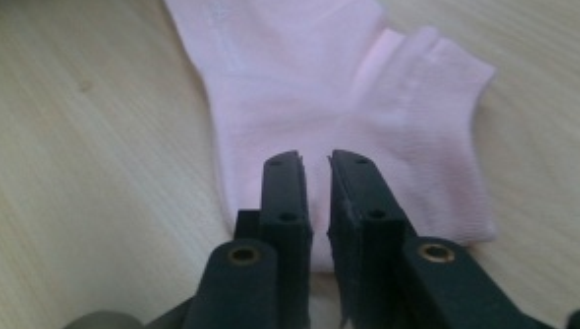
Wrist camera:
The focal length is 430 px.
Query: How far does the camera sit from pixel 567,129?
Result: 0.148 metres
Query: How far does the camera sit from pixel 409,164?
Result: 0.130 metres
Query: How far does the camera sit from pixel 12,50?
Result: 0.180 metres
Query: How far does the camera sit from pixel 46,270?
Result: 0.124 metres
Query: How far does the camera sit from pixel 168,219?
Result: 0.133 metres
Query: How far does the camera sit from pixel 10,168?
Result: 0.145 metres
